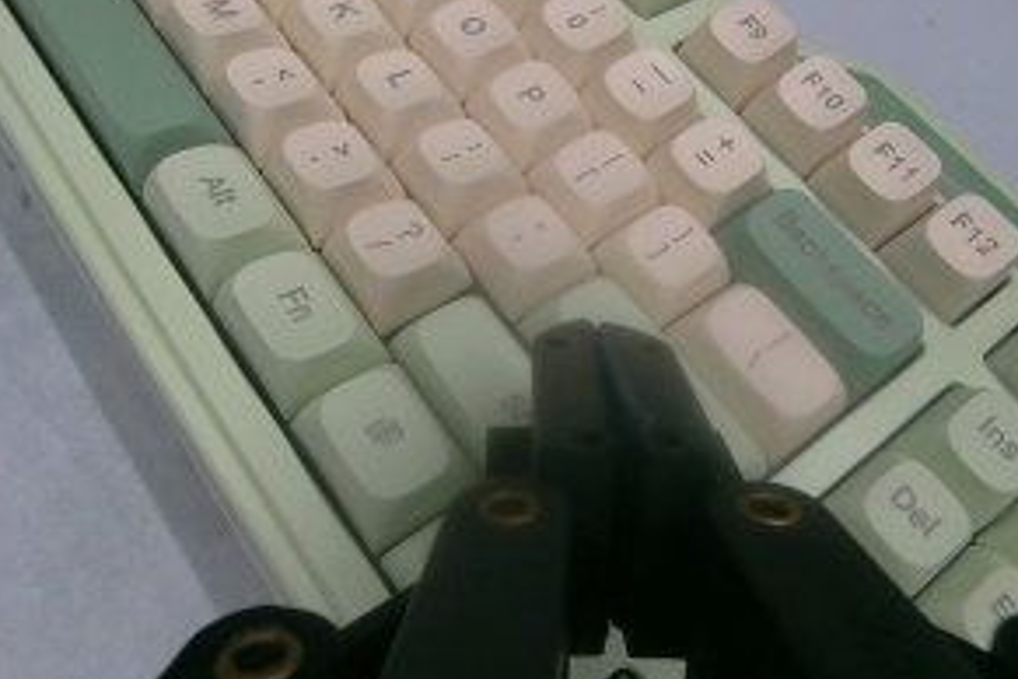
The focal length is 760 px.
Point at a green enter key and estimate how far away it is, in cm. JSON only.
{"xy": [795, 253], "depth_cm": 12.6}
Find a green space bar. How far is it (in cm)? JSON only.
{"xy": [117, 68], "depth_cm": 12.4}
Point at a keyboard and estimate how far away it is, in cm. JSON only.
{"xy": [390, 155], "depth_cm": 12.9}
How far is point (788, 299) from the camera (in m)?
0.124
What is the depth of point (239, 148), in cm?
12.7
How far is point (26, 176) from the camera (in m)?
0.131
